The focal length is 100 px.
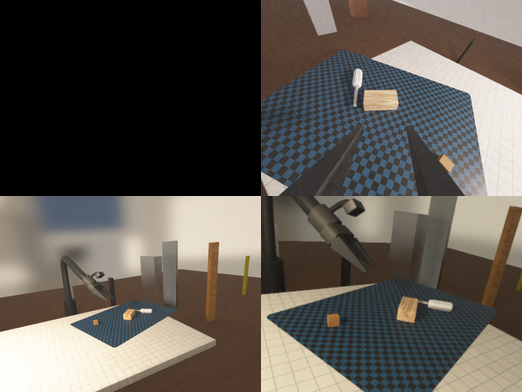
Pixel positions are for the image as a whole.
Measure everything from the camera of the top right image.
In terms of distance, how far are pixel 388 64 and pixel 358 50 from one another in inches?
55.24

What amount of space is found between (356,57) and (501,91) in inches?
22.51

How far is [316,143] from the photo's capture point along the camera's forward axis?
0.20 meters

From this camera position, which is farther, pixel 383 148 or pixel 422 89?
pixel 422 89

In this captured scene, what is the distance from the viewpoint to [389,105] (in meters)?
0.24

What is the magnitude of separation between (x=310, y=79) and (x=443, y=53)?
6.980 feet

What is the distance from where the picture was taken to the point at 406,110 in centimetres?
26.7

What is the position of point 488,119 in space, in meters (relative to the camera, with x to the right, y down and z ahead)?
(0.280, 0.063, 0.281)

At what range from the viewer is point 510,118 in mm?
295

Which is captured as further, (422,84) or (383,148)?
(422,84)

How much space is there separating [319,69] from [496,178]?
0.52 metres

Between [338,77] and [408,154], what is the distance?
0.943 ft

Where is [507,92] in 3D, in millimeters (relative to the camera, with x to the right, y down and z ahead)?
(442, -19, 368)

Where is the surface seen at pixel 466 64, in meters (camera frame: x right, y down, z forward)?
(1.318, -0.594, 1.718)

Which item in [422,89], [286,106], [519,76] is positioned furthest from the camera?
[519,76]

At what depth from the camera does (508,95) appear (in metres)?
0.36

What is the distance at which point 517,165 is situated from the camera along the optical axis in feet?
0.71

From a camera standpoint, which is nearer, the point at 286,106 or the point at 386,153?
the point at 386,153

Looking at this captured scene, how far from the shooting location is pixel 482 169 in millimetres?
202

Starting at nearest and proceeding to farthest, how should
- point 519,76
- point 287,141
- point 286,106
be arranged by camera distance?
1. point 287,141
2. point 286,106
3. point 519,76

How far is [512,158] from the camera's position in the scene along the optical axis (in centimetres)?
22.3

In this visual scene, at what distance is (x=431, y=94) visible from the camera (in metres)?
0.32

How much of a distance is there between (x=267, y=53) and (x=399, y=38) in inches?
76.66
